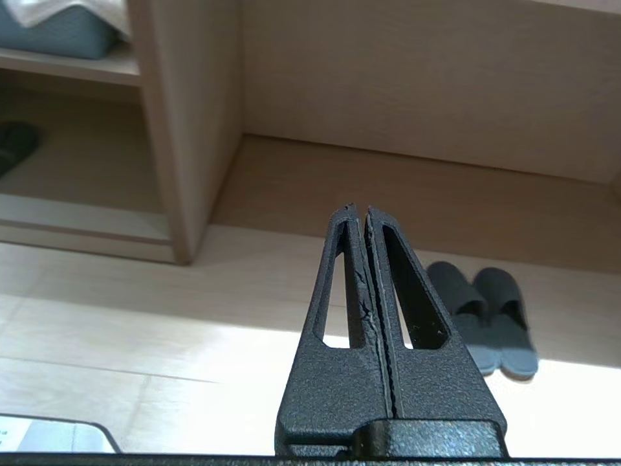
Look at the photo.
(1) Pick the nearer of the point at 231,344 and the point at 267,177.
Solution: The point at 231,344 is in front.
